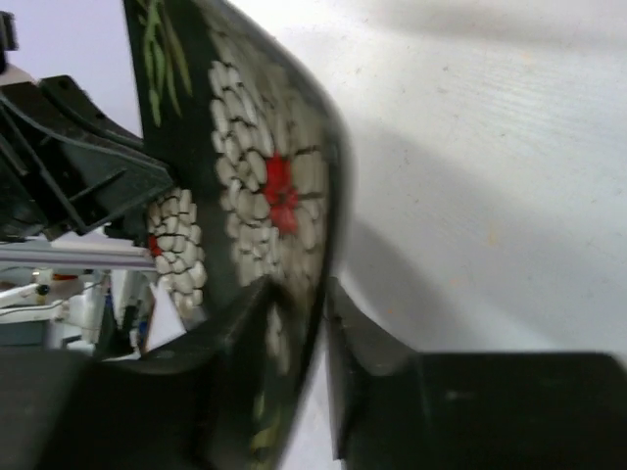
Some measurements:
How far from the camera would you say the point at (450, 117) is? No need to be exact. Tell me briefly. Approximately 26 centimeters.
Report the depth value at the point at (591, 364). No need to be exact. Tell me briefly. Its depth is about 3 centimeters.
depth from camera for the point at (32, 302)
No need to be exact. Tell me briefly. Estimated at 116 centimeters.
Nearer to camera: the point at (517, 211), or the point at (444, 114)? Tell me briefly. The point at (517, 211) sits closer.
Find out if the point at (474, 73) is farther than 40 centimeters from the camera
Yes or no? No.
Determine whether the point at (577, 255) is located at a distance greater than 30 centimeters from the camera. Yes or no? No.
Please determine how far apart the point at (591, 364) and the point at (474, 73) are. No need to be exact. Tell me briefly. roughly 25 centimeters
